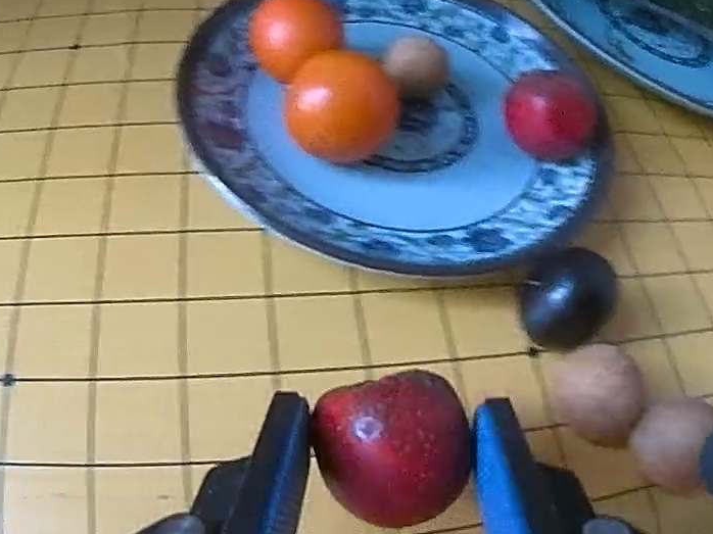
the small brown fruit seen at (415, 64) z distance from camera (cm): 19.8
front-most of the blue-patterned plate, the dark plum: dark plum
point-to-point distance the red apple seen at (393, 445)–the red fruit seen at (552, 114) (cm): 12.2
